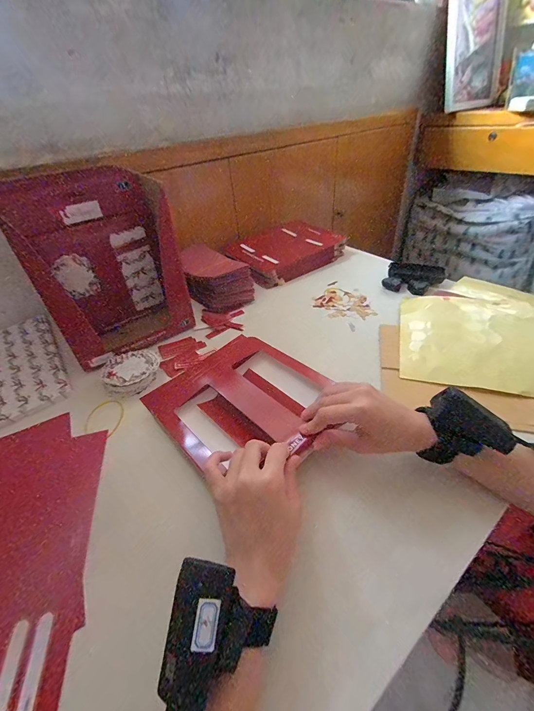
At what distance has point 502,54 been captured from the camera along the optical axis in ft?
3.788

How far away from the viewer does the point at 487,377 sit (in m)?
0.420

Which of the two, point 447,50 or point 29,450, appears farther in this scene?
point 447,50

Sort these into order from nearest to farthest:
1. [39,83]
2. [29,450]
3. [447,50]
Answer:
[29,450], [39,83], [447,50]

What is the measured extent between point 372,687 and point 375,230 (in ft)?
4.846

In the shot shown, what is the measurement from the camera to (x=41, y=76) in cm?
49.9

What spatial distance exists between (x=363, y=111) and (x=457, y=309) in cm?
91.5

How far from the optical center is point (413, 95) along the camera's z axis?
105.7 cm

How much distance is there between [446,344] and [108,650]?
0.531 metres

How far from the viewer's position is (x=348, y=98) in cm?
97.8

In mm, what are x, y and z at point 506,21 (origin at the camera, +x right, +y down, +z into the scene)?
(897, -1252, 1129)

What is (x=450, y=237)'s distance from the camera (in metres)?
1.263

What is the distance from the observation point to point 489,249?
46.90 inches

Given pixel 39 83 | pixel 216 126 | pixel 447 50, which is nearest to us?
pixel 39 83

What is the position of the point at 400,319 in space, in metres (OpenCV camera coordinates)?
(0.240, -0.065, 0.540)

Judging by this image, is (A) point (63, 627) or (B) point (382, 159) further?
(B) point (382, 159)

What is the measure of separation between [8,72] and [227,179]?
16.19 inches

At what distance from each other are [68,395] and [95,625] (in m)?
0.297

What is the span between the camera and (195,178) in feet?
2.304

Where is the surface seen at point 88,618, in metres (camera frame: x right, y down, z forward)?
(-0.153, 0.226, 0.259)

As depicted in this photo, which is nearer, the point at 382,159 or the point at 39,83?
the point at 39,83

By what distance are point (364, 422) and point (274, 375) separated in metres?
0.154

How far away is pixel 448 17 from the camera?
968 millimetres
